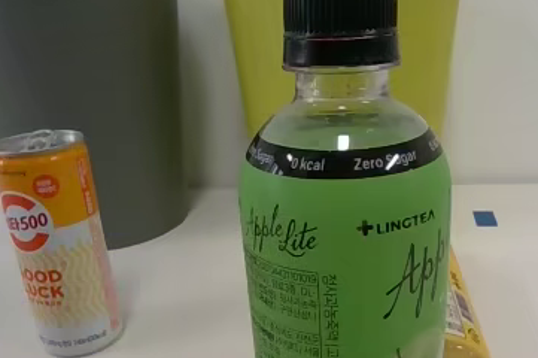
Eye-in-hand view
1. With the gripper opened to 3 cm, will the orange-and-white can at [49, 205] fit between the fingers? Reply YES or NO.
NO
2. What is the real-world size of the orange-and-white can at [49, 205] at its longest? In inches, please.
5.4 in
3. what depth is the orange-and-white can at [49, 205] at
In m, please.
0.325 m
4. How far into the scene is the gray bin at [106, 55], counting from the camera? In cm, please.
45.2 cm
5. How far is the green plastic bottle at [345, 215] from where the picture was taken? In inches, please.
5.9 in
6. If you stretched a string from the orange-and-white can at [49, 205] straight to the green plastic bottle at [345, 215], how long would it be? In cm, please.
23.3 cm
